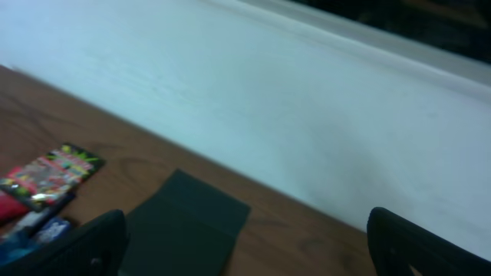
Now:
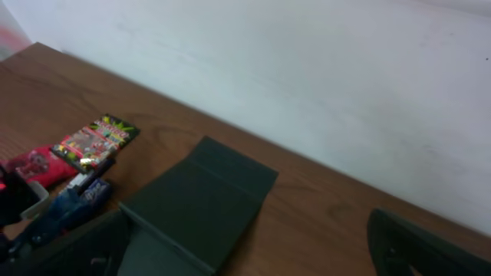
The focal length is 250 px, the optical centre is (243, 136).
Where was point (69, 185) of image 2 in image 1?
[16, 227]
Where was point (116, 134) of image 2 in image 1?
[79, 166]
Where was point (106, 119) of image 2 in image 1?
[66, 148]
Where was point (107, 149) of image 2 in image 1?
[67, 183]
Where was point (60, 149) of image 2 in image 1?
[7, 183]
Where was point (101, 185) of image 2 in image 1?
[59, 225]
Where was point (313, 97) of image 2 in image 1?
[286, 136]
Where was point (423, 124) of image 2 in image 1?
[383, 165]
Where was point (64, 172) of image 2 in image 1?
[12, 210]
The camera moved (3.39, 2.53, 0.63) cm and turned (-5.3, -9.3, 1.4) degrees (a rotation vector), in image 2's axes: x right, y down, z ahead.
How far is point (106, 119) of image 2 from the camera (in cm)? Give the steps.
Match in image 1: (66, 148)
Lens distortion: small
With the camera's turn undone = (66, 148) rotated by (5.3, 9.3, -1.4) degrees = (121, 128)
Disparity in x = 121 - 106 = 15 px
Pixels from centre = 121 - 243 = -122 px
Depth = (focal length * move right - pixels from centre * move ahead) / disparity = (250 * 3.39 - (-122) * 0.63) / 15 = (847.5 - (-76.86)) / 15 = 924.36 / 15 = 61.6 cm
